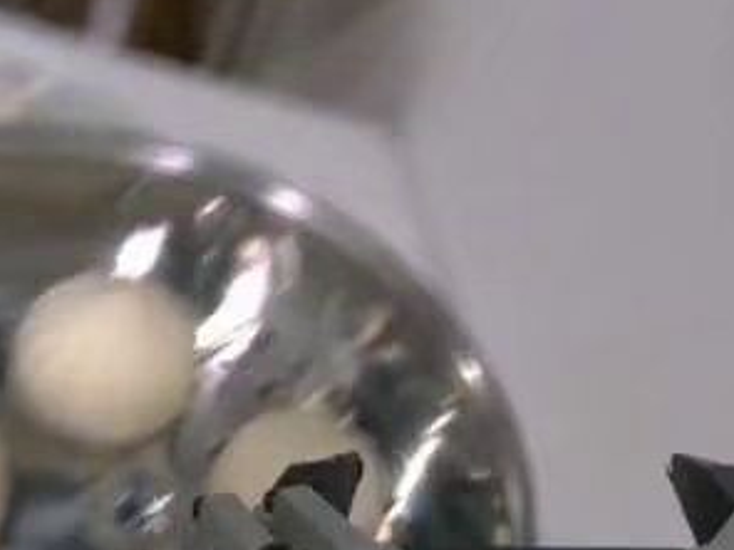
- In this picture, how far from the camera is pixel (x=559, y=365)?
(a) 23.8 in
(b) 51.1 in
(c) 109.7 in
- a
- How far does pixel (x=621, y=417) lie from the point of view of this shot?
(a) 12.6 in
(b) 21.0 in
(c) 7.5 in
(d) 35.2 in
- b
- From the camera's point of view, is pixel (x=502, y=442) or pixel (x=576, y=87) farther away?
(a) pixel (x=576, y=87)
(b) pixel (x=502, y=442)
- a
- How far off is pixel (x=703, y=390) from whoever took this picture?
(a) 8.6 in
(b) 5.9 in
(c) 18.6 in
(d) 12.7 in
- c
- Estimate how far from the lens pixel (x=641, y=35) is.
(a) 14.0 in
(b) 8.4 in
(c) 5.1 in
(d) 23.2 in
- d
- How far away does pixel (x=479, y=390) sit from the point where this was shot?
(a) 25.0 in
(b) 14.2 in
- b
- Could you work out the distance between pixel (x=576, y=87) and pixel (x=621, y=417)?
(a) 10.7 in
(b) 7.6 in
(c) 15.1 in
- a
